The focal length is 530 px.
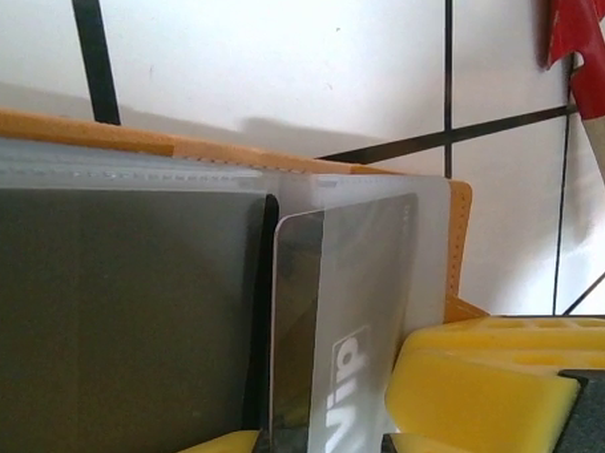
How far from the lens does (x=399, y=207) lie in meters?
0.115

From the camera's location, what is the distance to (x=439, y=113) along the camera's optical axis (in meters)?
0.145

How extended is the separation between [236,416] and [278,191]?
1.58 inches

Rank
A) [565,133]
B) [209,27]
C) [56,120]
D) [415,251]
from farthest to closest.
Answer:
[565,133]
[415,251]
[209,27]
[56,120]

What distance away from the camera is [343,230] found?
0.099 metres

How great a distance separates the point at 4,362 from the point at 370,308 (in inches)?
2.70

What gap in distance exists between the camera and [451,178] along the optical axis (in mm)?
155

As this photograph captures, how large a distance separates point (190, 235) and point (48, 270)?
0.067ft

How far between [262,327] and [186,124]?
0.121 ft

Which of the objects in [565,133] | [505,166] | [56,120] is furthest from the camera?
[565,133]

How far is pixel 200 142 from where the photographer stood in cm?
8.8

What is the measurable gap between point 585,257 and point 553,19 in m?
0.133

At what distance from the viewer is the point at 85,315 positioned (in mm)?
70

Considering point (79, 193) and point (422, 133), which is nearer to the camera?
point (79, 193)

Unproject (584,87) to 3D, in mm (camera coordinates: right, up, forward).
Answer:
(111, 55, 207)

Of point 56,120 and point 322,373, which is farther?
point 322,373

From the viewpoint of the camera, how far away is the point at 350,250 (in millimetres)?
102

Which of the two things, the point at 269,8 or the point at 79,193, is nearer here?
the point at 79,193

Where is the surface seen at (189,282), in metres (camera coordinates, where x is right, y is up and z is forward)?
(-0.017, -0.009, 0.080)

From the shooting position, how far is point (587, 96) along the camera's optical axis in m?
0.208

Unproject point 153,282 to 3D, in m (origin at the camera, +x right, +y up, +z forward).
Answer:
(-0.021, -0.008, 0.075)

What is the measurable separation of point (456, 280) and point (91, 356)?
0.114m

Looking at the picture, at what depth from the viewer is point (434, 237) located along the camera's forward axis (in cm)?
13.0
